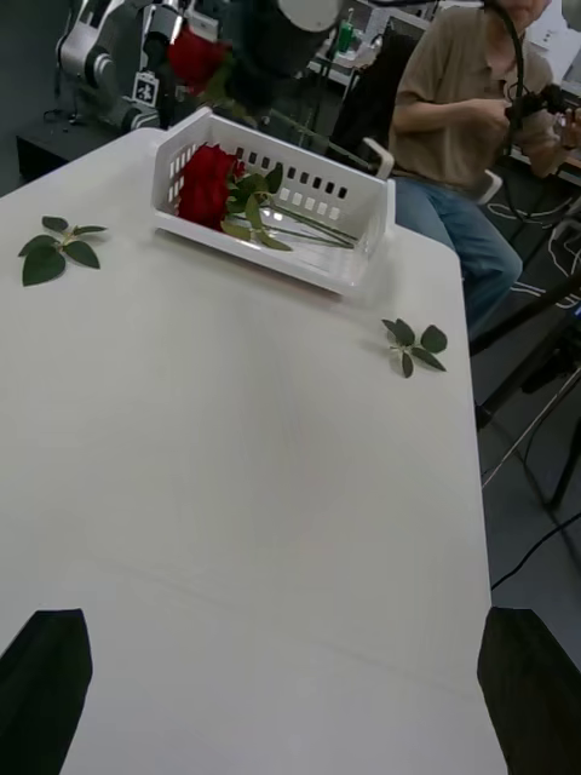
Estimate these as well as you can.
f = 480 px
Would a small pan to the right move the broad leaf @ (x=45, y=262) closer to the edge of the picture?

Yes.

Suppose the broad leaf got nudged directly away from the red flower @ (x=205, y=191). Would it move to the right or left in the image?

Left.

